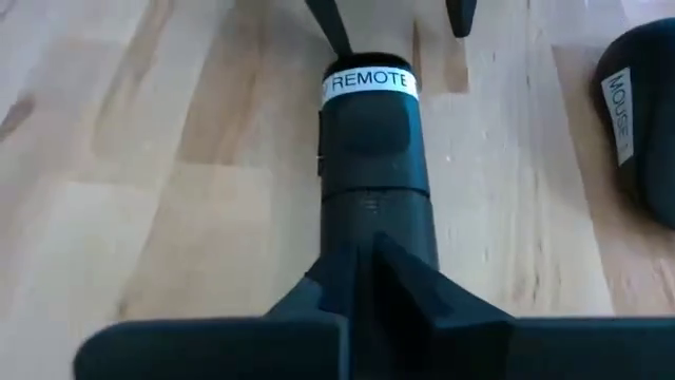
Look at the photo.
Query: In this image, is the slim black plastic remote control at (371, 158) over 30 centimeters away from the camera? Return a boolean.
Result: False
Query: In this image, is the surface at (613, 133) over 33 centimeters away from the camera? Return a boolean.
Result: False
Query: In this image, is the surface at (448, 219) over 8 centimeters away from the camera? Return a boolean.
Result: True
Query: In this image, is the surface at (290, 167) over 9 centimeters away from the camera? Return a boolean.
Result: True
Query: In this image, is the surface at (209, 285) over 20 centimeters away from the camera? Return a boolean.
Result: False
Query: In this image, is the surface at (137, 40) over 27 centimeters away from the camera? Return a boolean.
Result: False
